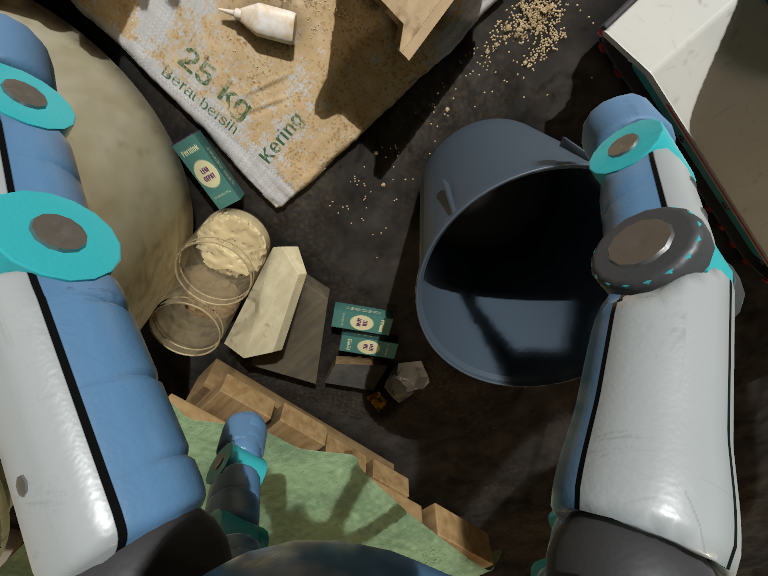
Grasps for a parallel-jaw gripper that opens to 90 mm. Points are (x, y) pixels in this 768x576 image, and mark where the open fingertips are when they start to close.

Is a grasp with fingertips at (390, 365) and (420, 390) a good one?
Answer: Yes

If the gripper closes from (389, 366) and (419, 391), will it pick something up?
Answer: Yes

